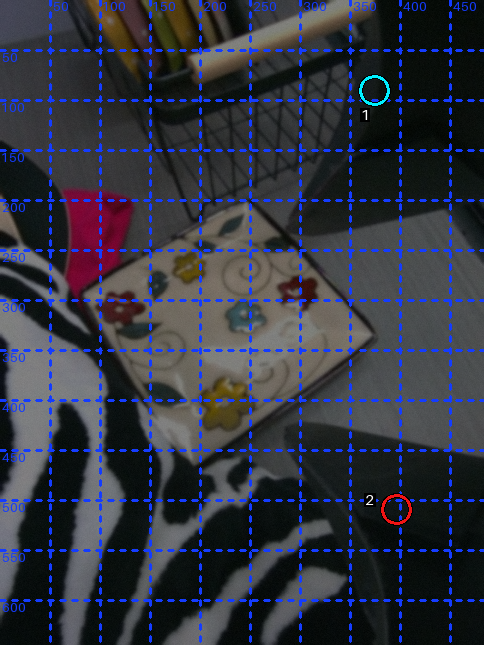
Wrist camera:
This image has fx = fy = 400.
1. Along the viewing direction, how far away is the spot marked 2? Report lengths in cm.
About 7.9 cm.
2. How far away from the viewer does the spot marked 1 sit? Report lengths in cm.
About 6.6 cm.
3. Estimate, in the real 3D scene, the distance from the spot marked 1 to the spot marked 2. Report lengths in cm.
About 7.8 cm.
